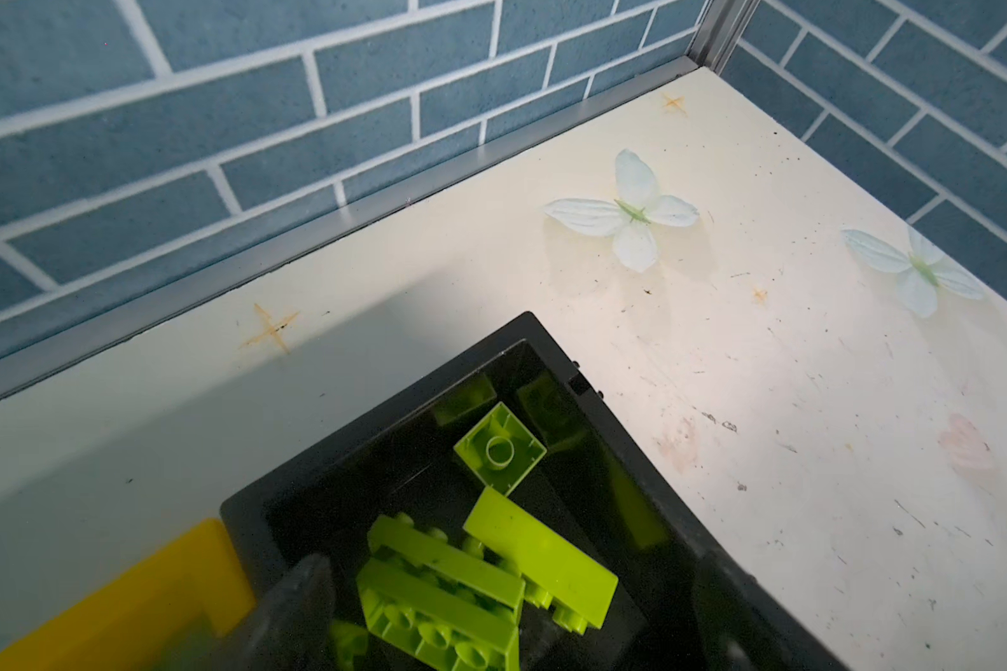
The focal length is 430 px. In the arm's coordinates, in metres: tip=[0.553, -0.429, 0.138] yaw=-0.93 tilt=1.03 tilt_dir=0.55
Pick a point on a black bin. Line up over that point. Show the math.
Black bin: at (300, 510)
Spot straight below the gripper: (475, 589)
Error right in the image: about -0.059 m
Error up in the image: about 0.021 m
Image right, in the arm's axes = (cos(yaw), sin(yaw)) = (cos(-0.93), sin(-0.93)) = (0.598, -0.802)
Image up, in the arm's axes = (-sin(yaw), cos(yaw)) = (0.802, 0.598)
Move = error right * image right + error up * image up = -0.059 * (0.598, -0.802) + 0.021 * (0.802, 0.598) = (-0.018, 0.060) m
Goal = tip + move = (0.553, -0.429) + (-0.018, 0.060) = (0.535, -0.369) m
Distance to move = sqrt((-0.018)^2 + 0.060^2) = 0.063 m
Lined up before the move (within 0.02 m)? 0.063 >= 0.02, so no
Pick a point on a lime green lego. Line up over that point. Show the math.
Lime green lego: at (499, 449)
Spot straight below the gripper: (475, 589)
Error right in the image: about 0.011 m
Error up in the image: about 0.053 m
Image right, in the arm's axes = (cos(yaw), sin(yaw)) = (cos(-0.93), sin(-0.93)) = (0.598, -0.802)
Image up, in the arm's axes = (-sin(yaw), cos(yaw)) = (0.802, 0.598)
Move = error right * image right + error up * image up = 0.011 * (0.598, -0.802) + 0.053 * (0.802, 0.598) = (0.049, 0.023) m
Goal = tip + move = (0.553, -0.429) + (0.049, 0.023) = (0.602, -0.406) m
Distance to move = sqrt(0.049^2 + 0.023^2) = 0.054 m
Lined up before the move (within 0.02 m)? 0.054 >= 0.02, so no
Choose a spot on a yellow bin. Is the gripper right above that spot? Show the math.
Yellow bin: at (181, 598)
Spot straight below the gripper: (475, 589)
Error right in the image: about -0.087 m
Error up in the image: about -0.003 m
Image right, in the arm's axes = (cos(yaw), sin(yaw)) = (cos(-0.93), sin(-0.93)) = (0.598, -0.802)
Image up, in the arm's axes = (-sin(yaw), cos(yaw)) = (0.802, 0.598)
Move = error right * image right + error up * image up = -0.087 * (0.598, -0.802) + (-0.003) * (0.802, 0.598) = (-0.054, 0.068) m
Goal = tip + move = (0.553, -0.429) + (-0.054, 0.068) = (0.499, -0.361) m
Distance to move = sqrt((-0.054)^2 + 0.068^2) = 0.087 m
Lined up (within 0.02 m)? 0.087 >= 0.02, so no
